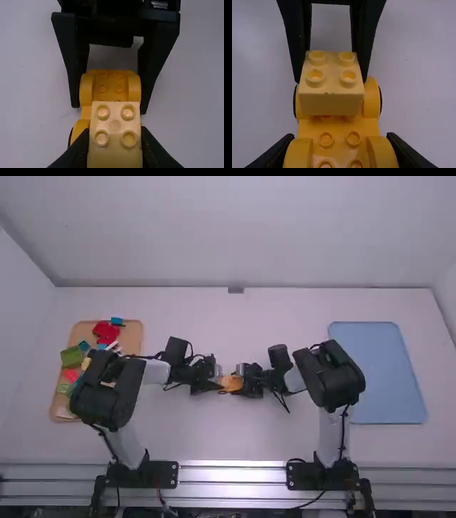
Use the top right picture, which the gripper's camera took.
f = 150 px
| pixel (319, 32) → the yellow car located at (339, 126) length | 14.8 cm. |
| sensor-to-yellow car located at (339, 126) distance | 8.8 cm. |
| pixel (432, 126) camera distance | 12.0 cm. |
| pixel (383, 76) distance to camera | 15.3 cm. |
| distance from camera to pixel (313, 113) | 7.9 cm. |
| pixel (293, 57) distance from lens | 8.2 cm. |
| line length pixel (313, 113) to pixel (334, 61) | 3.2 cm. |
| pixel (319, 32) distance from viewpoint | 19.8 cm. |
